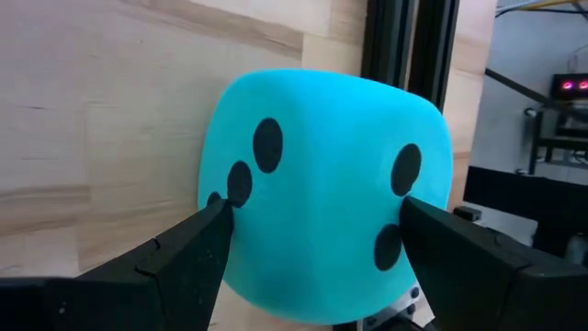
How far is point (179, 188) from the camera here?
134mm

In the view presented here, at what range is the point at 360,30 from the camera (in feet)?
0.600

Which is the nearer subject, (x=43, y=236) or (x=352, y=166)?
(x=352, y=166)

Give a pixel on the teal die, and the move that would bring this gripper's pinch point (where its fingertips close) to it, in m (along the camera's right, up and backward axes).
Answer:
(327, 199), offset (-0.001, 0.009, 0.024)

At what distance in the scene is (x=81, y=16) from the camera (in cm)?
10.3

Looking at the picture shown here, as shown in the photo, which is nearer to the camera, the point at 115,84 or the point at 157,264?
the point at 157,264

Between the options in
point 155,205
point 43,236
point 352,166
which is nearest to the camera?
point 352,166

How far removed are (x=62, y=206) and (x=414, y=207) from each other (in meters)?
0.125

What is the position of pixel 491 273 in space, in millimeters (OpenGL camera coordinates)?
(43, -24, -64)

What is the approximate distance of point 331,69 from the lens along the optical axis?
17.4 cm

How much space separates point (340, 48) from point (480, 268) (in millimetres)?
142

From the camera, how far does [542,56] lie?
2.064 metres

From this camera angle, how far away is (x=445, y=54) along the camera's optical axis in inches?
8.50

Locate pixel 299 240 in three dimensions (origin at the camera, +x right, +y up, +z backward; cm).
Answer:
(0.2, -2.2, -8.7)

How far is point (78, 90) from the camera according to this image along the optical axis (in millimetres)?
107

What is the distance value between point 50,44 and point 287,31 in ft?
0.323

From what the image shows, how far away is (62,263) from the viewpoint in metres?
0.113

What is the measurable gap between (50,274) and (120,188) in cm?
3.9
